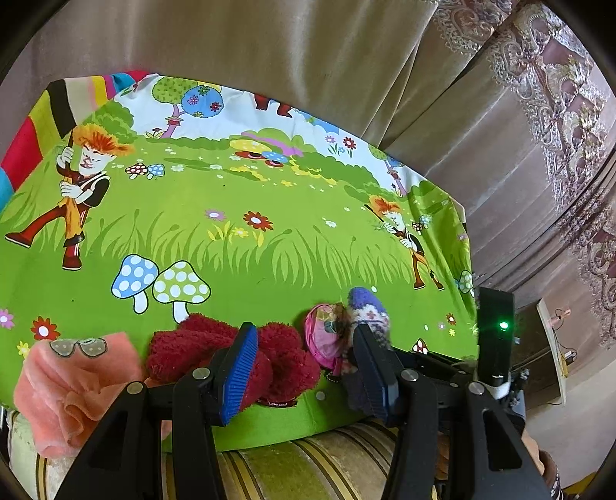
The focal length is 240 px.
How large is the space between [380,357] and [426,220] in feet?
1.84

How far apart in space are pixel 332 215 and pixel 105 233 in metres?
0.34

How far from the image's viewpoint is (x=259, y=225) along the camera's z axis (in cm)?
30.9

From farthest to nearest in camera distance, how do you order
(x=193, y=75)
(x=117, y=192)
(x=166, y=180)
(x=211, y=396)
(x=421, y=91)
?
(x=421, y=91) → (x=193, y=75) → (x=166, y=180) → (x=117, y=192) → (x=211, y=396)

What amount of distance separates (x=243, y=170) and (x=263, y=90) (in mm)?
261

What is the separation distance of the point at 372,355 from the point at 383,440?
0.16m

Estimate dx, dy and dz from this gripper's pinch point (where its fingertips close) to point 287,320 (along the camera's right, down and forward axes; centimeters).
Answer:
(-1.7, 2.3, 11.6)

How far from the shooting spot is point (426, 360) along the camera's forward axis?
0.20 metres

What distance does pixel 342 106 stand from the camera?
500 millimetres

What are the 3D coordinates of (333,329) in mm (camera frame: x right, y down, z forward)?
(30, 63, 233)

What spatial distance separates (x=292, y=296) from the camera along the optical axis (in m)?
0.27

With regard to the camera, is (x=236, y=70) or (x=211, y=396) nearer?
(x=211, y=396)

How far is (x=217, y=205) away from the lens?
0.966ft

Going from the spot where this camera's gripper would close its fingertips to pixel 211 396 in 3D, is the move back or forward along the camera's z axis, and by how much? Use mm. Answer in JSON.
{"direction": "back", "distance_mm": 60}

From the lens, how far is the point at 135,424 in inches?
1.87

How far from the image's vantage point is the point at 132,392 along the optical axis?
0.203 ft

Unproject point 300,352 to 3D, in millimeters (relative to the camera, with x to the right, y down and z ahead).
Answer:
(-2, 67, 176)

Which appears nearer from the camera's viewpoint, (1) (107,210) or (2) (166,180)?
(1) (107,210)

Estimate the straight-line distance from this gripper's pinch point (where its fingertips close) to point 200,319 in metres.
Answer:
0.10

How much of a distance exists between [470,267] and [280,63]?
632 mm

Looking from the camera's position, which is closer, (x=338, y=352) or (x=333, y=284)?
(x=338, y=352)

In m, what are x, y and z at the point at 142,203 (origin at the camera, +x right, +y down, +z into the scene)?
(-0.201, -0.078, 0.239)

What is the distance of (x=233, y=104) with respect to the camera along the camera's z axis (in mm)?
438

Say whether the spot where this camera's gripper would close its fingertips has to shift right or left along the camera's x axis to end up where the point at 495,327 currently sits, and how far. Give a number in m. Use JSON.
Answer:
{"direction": "right", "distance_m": 0.124}

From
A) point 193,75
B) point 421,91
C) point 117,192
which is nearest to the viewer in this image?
point 117,192

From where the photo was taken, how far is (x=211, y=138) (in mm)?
388

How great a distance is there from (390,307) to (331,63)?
1.676 ft
